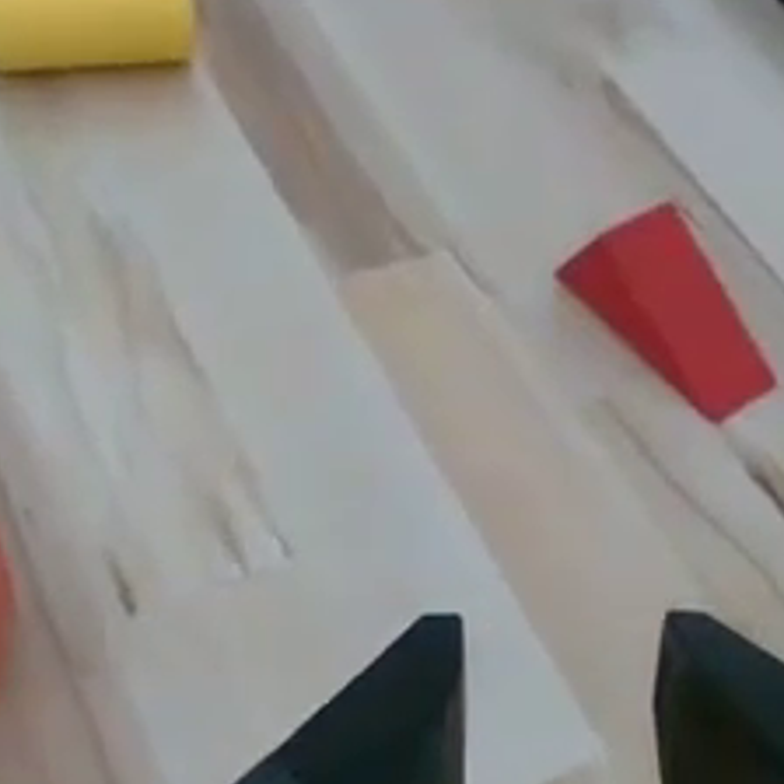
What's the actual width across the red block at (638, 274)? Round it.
around 3 cm
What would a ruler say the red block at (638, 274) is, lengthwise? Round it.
around 6 cm
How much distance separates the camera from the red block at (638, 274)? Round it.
around 31 cm
